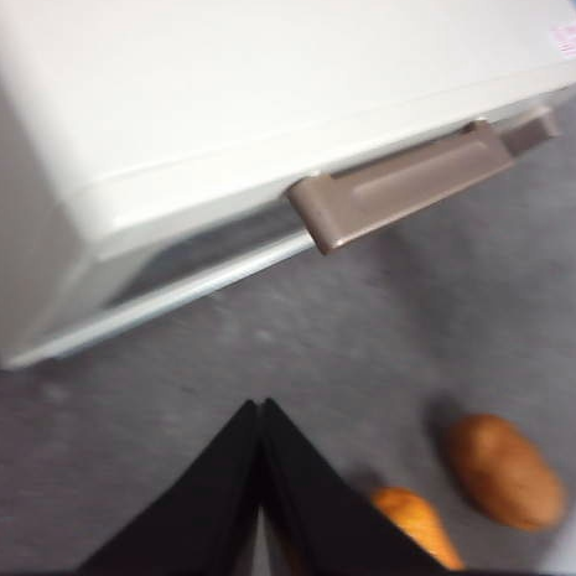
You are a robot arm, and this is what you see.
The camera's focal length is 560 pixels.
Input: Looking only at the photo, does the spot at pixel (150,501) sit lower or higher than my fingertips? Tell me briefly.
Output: The spot at pixel (150,501) is lower in the photo.
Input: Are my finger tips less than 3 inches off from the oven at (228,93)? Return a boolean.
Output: False
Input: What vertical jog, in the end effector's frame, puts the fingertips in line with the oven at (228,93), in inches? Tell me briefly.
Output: It's 2.5 inches up in the gripper's frame.
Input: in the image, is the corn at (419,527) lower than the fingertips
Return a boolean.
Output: True.
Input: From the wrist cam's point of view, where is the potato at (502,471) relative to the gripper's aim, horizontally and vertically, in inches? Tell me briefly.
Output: Correction is 6.7 inches to the right and 7.8 inches down.
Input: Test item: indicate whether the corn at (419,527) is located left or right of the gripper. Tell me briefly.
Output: Hmm, right.
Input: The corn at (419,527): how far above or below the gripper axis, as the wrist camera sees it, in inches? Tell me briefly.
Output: Should be 7.8 inches down.
